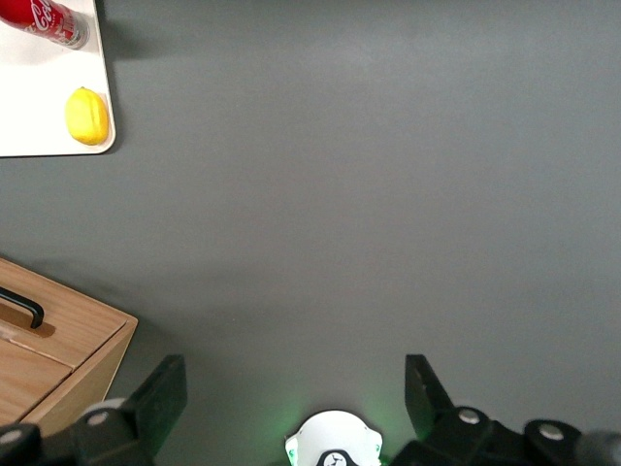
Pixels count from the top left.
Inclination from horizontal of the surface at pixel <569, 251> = 0°
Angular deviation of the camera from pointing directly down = 15°
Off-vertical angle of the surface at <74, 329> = 2°
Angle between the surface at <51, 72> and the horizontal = 1°
